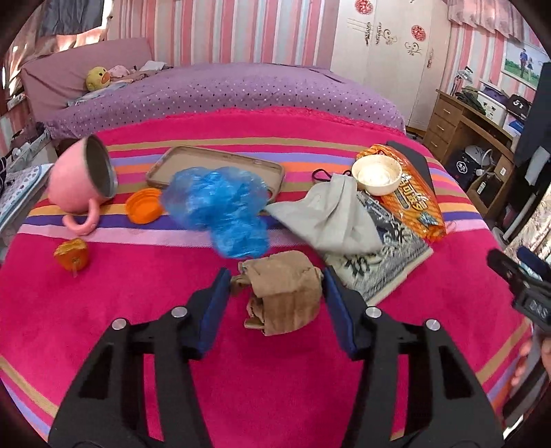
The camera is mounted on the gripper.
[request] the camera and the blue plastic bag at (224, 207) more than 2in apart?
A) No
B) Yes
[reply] B) Yes
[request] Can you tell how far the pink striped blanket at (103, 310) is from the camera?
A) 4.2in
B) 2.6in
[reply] A) 4.2in
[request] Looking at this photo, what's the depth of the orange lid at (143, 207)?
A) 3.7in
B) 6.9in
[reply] B) 6.9in
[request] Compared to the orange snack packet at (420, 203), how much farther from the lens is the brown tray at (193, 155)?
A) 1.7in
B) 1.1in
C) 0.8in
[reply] A) 1.7in
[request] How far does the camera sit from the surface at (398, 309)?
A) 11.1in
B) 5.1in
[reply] B) 5.1in
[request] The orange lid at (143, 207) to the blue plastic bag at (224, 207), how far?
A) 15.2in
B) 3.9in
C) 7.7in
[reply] B) 3.9in
